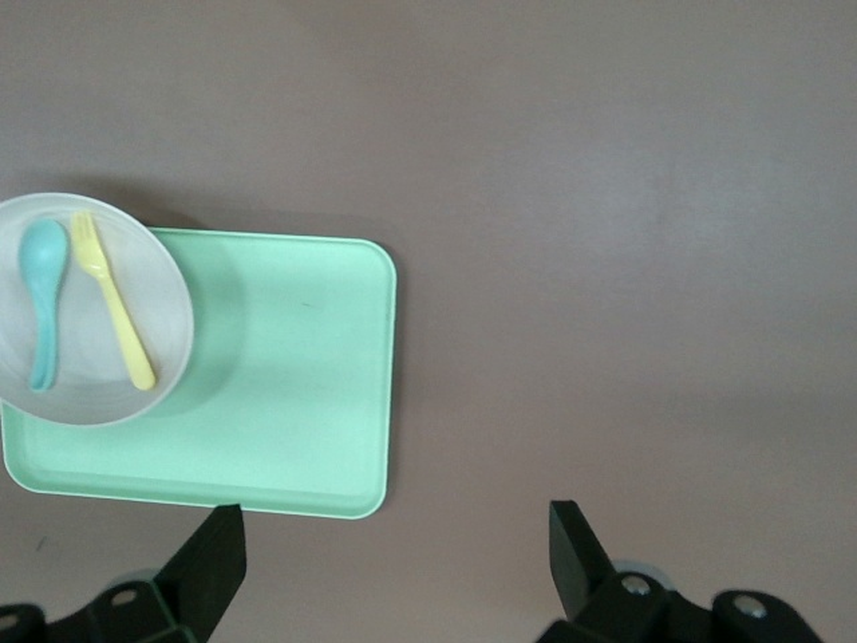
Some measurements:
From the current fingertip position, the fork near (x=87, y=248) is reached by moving twenty-nine centimetres to the left, nine centimetres up and thirty centimetres forward.
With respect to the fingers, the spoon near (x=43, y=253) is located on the left.
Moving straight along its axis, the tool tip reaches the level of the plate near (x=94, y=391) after thirty-two centimetres.
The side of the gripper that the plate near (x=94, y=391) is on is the left.
